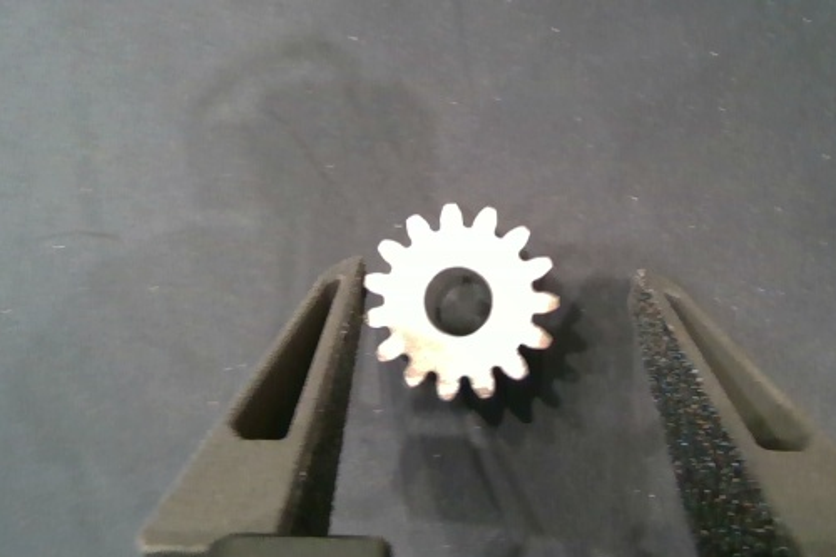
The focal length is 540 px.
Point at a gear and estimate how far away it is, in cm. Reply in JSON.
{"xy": [458, 256], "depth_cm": 11.4}
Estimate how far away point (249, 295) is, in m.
0.142
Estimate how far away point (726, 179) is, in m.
0.135
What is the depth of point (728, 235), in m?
0.135
